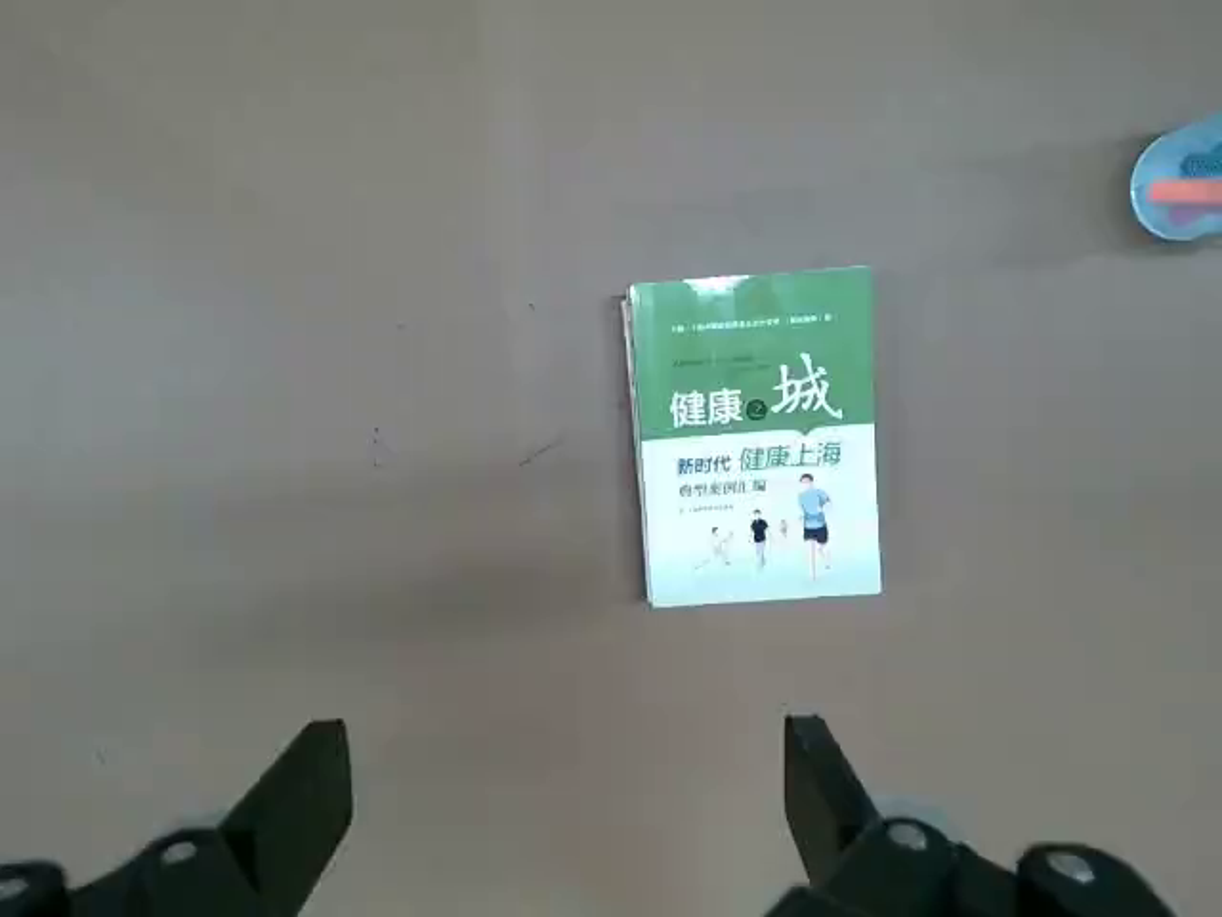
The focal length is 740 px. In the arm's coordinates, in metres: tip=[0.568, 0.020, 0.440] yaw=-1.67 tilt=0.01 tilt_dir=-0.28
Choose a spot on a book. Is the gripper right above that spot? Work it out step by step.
Book: pixel (749, 367)
Going straight down, the gripper lands at: (603, 474)
Offset right in the image: about 0.106 m
Offset up in the image: about 0.082 m
Image right, in the arm's axes = (cos(yaw), sin(yaw)) = (cos(-1.67), sin(-1.67)) = (-0.099, -0.995)
Image up, in the arm's axes = (-sin(yaw), cos(yaw)) = (0.995, -0.099)
Move = offset right * image right + offset up * image up = 0.106 * (-0.099, -0.995) + 0.082 * (0.995, -0.099) = (0.071, -0.114) m
Target = tip + move = (0.568, 0.020) + (0.071, -0.114) = (0.639, -0.094) m
Length of the move = sqrt(0.071^2 + (-0.114)^2) = 0.134 m
Lined up (within 0.02 m)? 0.134 >= 0.02, so no
